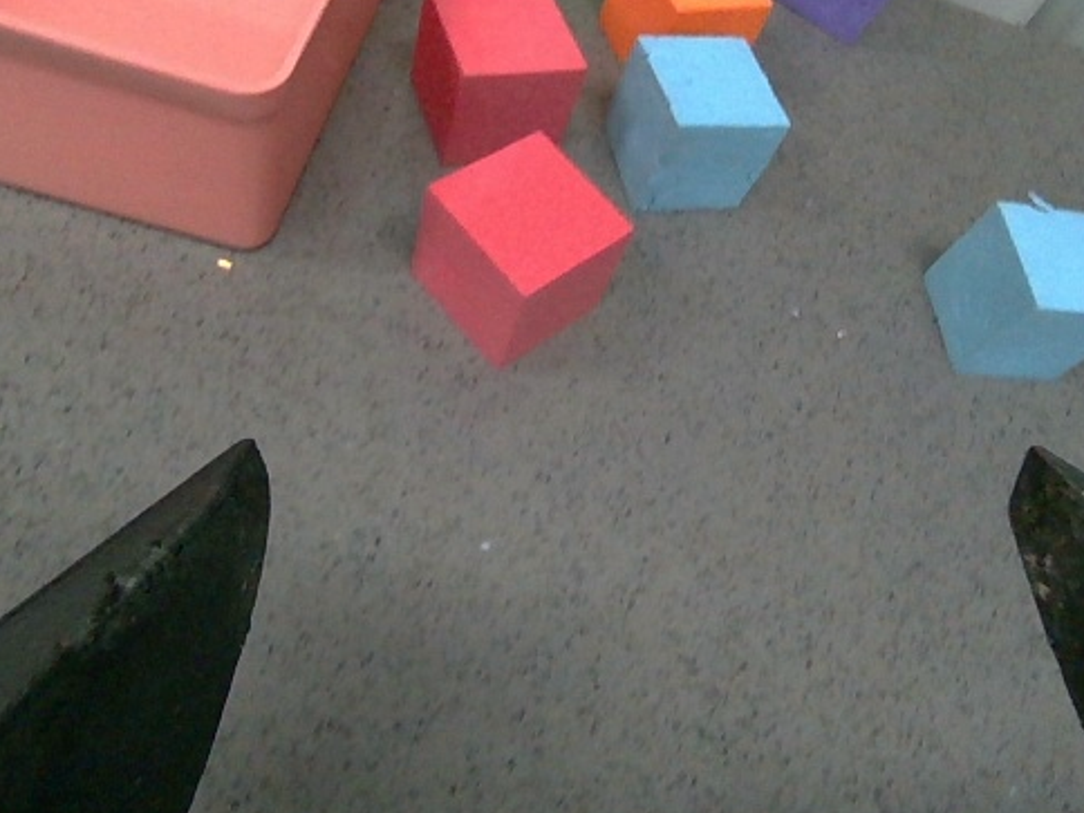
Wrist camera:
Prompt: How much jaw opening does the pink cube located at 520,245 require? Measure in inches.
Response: I'd say 3.1 inches.

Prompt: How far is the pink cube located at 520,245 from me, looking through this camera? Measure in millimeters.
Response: The depth is 335 millimeters.

